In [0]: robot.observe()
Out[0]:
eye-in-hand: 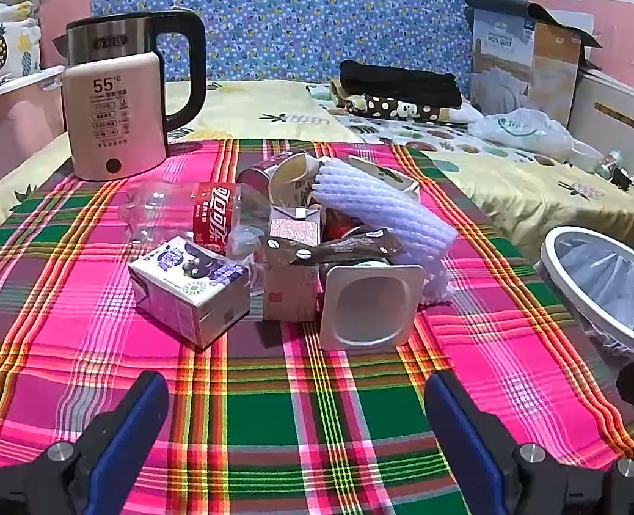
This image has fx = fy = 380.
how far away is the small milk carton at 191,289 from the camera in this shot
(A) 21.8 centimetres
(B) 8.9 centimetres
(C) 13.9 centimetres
(A) 21.8 centimetres
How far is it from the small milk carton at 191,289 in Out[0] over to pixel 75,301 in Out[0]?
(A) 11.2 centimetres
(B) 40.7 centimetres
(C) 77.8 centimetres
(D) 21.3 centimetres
(A) 11.2 centimetres
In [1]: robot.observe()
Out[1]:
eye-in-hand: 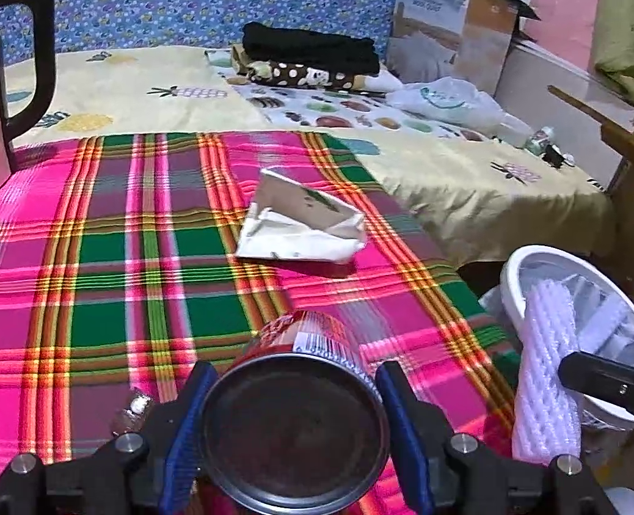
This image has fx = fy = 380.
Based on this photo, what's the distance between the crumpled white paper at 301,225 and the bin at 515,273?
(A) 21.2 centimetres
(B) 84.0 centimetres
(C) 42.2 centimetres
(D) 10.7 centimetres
(A) 21.2 centimetres
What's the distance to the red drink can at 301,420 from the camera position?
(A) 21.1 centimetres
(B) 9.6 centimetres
(B) 9.6 centimetres
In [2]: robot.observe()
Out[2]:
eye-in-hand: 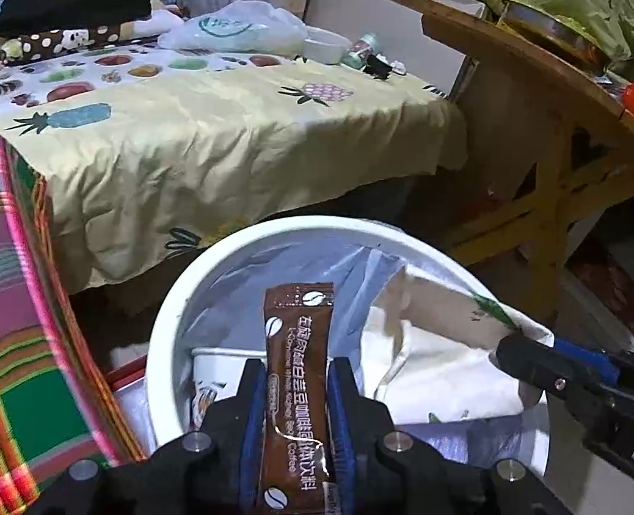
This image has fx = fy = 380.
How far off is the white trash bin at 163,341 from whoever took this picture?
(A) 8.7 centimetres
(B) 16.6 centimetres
(B) 16.6 centimetres
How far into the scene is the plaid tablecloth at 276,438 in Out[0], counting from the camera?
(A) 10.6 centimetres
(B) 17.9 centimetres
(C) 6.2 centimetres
(B) 17.9 centimetres
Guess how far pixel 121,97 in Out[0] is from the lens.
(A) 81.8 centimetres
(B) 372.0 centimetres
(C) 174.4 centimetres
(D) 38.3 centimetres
(D) 38.3 centimetres
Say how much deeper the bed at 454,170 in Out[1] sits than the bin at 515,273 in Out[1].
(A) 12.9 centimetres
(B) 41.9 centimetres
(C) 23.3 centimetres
(B) 41.9 centimetres
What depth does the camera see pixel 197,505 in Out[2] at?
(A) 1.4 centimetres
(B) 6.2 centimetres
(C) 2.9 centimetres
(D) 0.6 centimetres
(B) 6.2 centimetres
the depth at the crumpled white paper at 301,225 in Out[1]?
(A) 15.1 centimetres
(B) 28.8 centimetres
(B) 28.8 centimetres
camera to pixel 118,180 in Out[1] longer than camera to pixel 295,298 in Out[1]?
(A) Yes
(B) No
(A) Yes
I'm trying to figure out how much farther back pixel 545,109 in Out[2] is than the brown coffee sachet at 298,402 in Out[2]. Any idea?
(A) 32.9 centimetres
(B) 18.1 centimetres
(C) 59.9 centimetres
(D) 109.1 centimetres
(A) 32.9 centimetres
